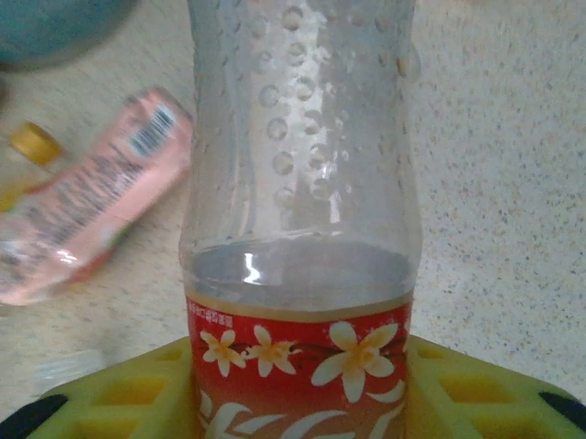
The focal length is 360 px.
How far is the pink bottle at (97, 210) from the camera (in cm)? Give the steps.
Real size ~ 5.4 cm
Edges: (61, 171), (119, 234)
Size in the image = sqrt((119 - 61)**2 + (234 - 171)**2) = 86 px
Depth = focal length * real size / size in the image = 360 * 5.4 / 86 = 22.6 cm
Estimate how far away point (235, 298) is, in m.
0.062
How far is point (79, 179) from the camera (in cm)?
22.7
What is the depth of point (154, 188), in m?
0.237
